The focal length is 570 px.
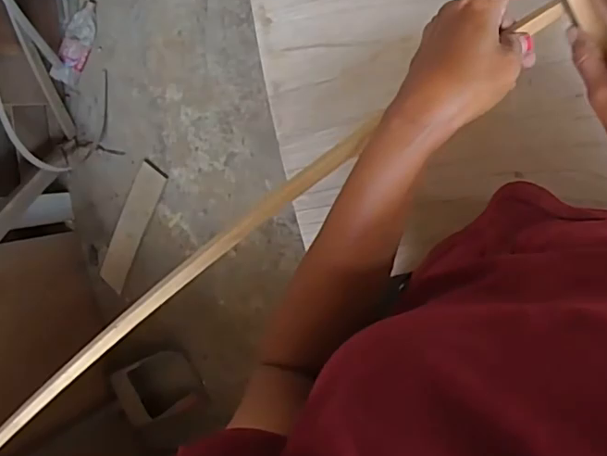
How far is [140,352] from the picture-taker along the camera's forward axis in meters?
1.517

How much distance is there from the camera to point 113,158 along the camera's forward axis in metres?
1.541

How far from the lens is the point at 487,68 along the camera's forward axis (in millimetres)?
287

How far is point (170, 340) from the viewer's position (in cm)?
154.5

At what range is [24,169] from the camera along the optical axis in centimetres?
149.4

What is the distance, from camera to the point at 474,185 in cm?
50.2

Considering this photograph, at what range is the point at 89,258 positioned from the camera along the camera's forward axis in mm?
1618

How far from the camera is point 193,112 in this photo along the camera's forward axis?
4.782ft

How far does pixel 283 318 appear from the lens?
35.8cm
